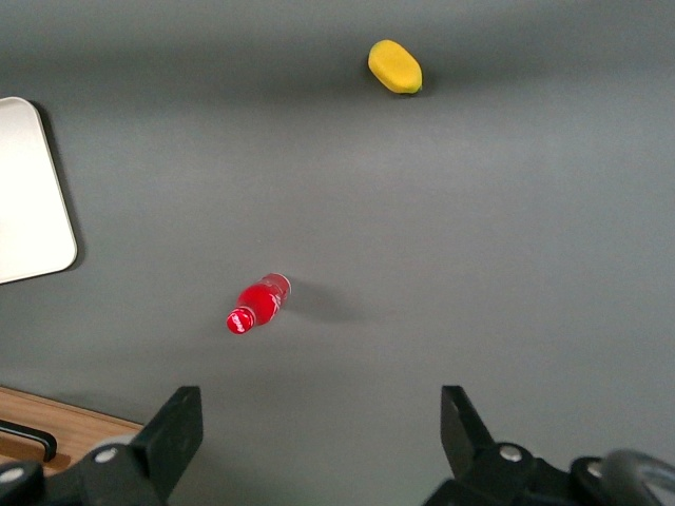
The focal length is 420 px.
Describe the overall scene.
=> A mostly bare grey surface holds a small red bottle near the middle and a yellow fruit toward the top right. A pale, round-cornered flat object enters from the left, and a wooden piece with a black handle sits at the lower left. Black gripper parts show along the bottom edge.
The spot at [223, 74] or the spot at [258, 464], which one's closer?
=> spot at [223, 74]
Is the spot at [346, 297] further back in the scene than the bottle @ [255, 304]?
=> yes
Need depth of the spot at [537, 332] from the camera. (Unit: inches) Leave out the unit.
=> 24.6
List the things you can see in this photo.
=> There is a yellow lemon-like fruit, a small red bottle, a pale flat panel with rounded corners, a wooden item with a black handle, and black gripper parts on a grey surface.
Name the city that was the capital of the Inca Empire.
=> Cusco was the capital of the Inca Empire.
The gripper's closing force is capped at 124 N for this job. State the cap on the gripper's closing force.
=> 124 N
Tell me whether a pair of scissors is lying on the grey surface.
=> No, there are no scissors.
